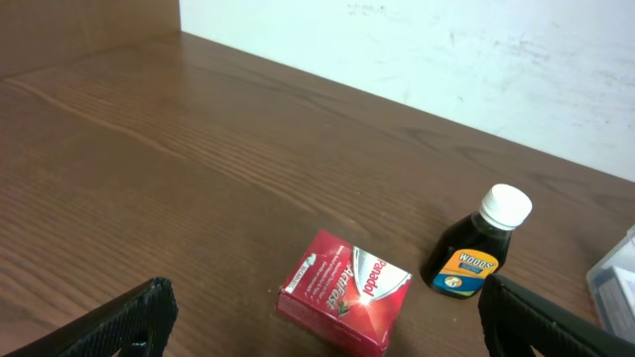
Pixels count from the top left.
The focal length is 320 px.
To grasp the bottle at (468,256), what opening width is needed?
[1] 1.0 centimeters [2] 2.2 centimeters [3] 0.5 centimeters [4] 4.7 centimeters
Answer:
4
i need the depth for the red box at (342,291)
[1] 24.1 centimeters [2] 14.8 centimeters
Answer:
1
